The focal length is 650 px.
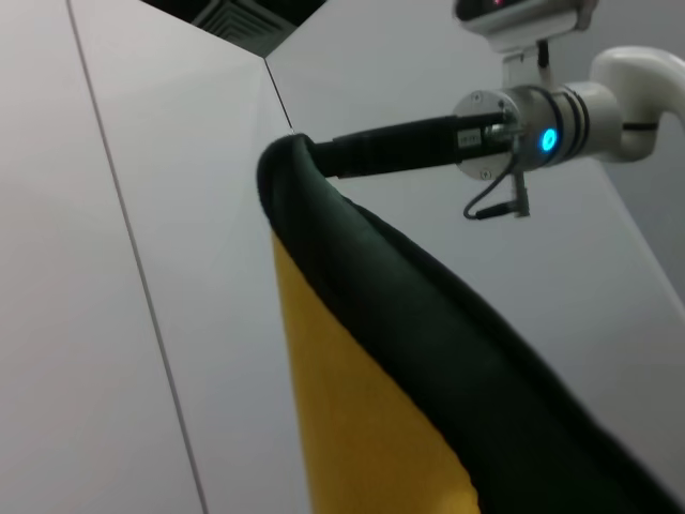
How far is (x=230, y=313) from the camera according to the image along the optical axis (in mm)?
778

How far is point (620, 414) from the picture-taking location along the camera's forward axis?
76.6 centimetres

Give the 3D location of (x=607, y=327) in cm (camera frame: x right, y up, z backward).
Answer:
(32.5, -8.0, -78.7)

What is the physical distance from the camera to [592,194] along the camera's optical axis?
2.684ft

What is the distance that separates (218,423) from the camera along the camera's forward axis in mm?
681

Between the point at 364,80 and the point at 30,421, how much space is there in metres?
0.715

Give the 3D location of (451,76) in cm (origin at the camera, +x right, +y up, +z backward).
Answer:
(16.7, 26.7, -94.7)

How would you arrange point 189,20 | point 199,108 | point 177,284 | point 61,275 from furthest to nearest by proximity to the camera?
point 189,20, point 199,108, point 177,284, point 61,275

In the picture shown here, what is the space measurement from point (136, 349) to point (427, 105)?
0.557 m

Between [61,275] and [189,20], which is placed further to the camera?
[189,20]

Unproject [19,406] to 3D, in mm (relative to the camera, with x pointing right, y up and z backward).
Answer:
(-258, -119, -538)

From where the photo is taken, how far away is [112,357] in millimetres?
628

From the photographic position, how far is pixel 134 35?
3.002 feet

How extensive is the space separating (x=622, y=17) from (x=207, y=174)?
976 millimetres

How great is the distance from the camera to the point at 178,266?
75.3 centimetres

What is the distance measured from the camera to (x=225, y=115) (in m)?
0.985

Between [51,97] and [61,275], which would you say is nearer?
[61,275]

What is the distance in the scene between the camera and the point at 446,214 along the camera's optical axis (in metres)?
0.926

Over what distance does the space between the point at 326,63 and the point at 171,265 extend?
1.671 feet

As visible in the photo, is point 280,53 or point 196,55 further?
point 280,53

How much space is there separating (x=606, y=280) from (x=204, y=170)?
20.91 inches

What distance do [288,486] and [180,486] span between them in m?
0.138

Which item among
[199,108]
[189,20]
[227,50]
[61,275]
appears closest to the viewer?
[61,275]
